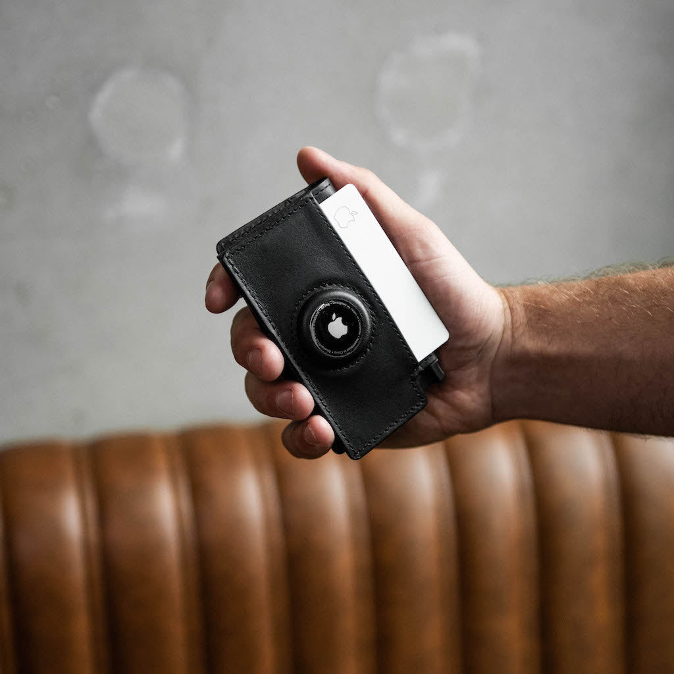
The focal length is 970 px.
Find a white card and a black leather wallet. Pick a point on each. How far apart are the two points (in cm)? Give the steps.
White card: at (385, 271), depth ≈ 44.6 cm
Black leather wallet: at (326, 309), depth ≈ 43.2 cm
Offset across the image ≈ 3.2 cm
Depth offset = 44.6 − 43.2 = 1.4 cm
Total distance = √(offset across the image² + depth offset²) = √(3.2² + 1.4²) = 3.5 cm
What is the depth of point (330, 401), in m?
0.444
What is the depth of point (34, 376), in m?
0.619
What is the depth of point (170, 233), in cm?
62.1
